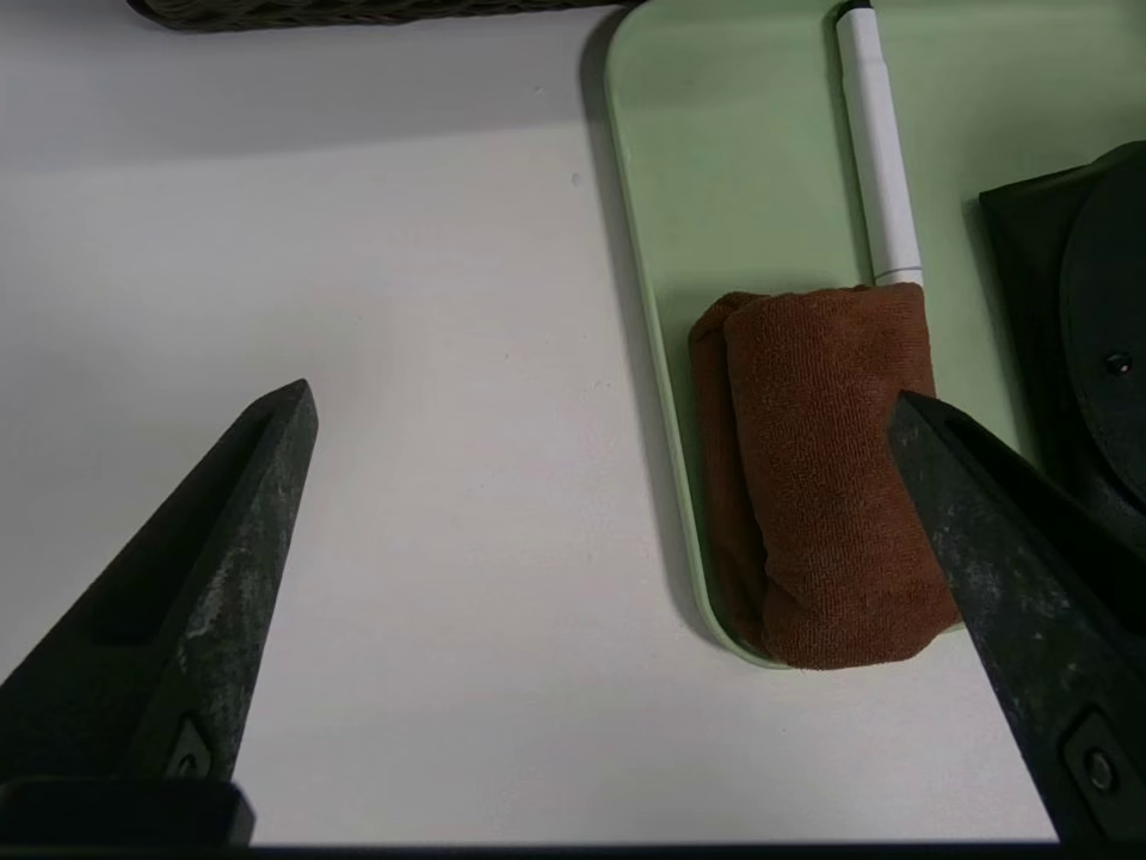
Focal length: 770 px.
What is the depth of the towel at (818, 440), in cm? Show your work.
Real size ~ 12.5 cm
Endpoints: (802, 294), (843, 668)
Apparent size = sqrt((843 - 802)**2 + (668 - 294)**2) = 376 px
Distance from the camera = focal length * real size / apparent size = 770 * 12.5 / 376 = 25.6 cm
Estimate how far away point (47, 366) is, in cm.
26.5
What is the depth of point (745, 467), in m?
0.274
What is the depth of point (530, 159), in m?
0.303
